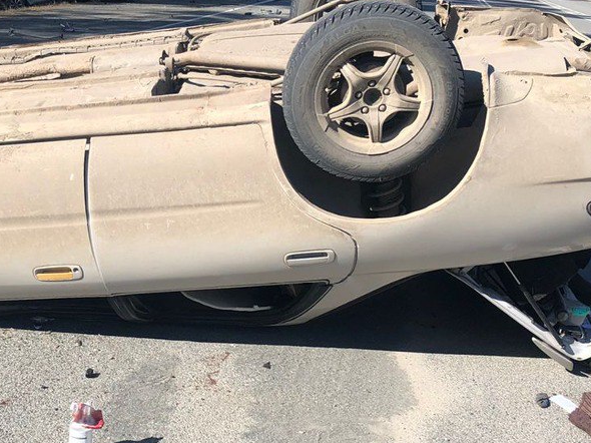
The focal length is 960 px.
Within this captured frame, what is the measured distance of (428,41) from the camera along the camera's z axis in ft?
13.9

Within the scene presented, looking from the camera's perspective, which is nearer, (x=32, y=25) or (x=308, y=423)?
(x=308, y=423)

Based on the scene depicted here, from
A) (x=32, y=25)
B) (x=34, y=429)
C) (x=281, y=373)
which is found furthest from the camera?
(x=32, y=25)

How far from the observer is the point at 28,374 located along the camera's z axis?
446 cm

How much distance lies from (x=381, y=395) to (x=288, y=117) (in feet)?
4.49

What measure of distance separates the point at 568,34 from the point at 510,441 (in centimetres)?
276

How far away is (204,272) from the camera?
4.42 m

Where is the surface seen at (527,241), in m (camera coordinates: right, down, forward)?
(1.04, 0.09, 4.51)

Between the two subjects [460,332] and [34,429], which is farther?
[460,332]

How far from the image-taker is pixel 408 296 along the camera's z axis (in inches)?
232

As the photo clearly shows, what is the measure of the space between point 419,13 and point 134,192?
4.86 feet

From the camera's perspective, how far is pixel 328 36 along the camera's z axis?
4.25 meters

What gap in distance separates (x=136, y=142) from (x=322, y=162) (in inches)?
33.0

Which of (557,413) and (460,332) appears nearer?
(557,413)

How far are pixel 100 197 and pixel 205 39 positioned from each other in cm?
182

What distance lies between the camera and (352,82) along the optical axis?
170 inches

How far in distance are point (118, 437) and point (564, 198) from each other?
2234 millimetres

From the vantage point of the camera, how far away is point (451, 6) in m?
6.49

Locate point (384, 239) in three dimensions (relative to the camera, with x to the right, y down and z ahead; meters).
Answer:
(0.40, 0.08, 4.42)

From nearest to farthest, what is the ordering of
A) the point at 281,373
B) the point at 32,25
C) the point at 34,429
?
1. the point at 34,429
2. the point at 281,373
3. the point at 32,25

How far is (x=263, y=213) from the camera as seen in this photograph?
4.33 meters

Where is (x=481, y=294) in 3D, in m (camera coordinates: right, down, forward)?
(0.90, 0.36, 4.81)

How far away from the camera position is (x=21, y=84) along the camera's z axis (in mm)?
5108
